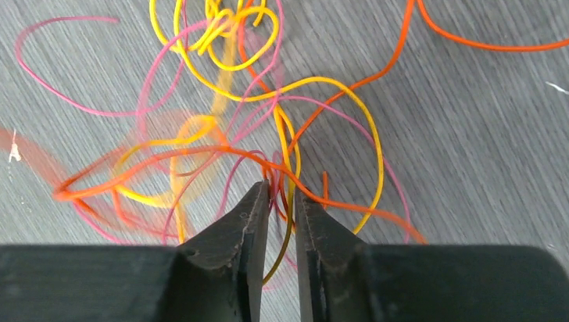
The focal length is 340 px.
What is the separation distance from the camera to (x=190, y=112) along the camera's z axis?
0.170 m

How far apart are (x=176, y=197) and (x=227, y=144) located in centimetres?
4.4

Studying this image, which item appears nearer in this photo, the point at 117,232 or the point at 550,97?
the point at 550,97

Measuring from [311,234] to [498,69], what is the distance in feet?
0.334

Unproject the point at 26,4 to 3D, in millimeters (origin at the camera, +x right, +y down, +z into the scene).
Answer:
(-140, -85, 181)

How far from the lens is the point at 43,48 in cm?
18.5

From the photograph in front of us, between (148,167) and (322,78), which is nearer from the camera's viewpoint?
(322,78)

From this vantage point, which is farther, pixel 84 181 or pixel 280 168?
pixel 84 181

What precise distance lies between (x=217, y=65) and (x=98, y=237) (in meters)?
0.134

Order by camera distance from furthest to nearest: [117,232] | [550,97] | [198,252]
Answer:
[117,232]
[550,97]
[198,252]

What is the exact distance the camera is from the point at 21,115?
20.2cm

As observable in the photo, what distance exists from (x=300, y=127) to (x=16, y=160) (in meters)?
0.185

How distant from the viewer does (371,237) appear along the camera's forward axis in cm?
16.1

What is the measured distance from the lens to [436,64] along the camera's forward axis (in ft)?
0.441

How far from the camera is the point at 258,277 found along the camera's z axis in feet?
0.326

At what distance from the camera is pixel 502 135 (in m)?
0.134

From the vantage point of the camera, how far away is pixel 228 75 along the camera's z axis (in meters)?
0.160

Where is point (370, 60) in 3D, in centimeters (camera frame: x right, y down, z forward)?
(3.6, -4.2, 14.1)

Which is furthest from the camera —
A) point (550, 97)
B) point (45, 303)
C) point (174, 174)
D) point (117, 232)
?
point (117, 232)

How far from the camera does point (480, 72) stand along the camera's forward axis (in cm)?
13.1

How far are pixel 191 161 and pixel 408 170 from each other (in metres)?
0.106

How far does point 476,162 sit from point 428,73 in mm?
42

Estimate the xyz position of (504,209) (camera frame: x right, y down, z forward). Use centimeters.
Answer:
(9.3, 2.0, 14.1)
